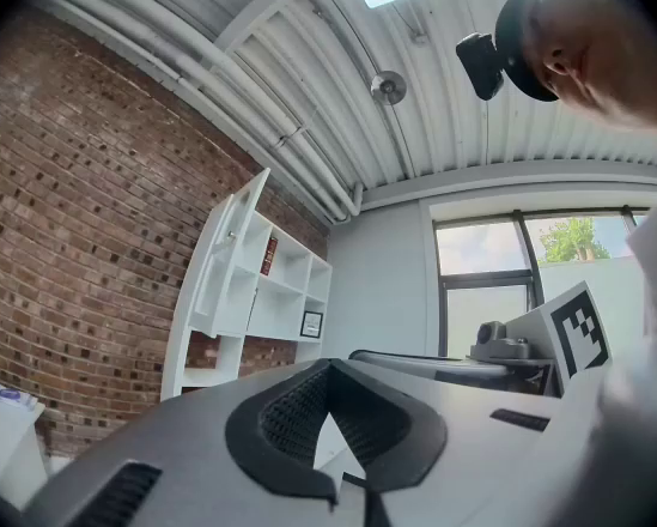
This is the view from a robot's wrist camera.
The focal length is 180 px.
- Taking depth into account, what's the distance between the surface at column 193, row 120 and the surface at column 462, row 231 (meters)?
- 2.54 meters
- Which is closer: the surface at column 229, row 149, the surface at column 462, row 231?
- the surface at column 229, row 149
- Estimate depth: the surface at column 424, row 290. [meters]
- 1.37 meters
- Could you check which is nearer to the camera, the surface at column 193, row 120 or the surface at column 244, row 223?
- the surface at column 244, row 223
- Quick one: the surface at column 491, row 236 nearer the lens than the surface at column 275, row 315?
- nope
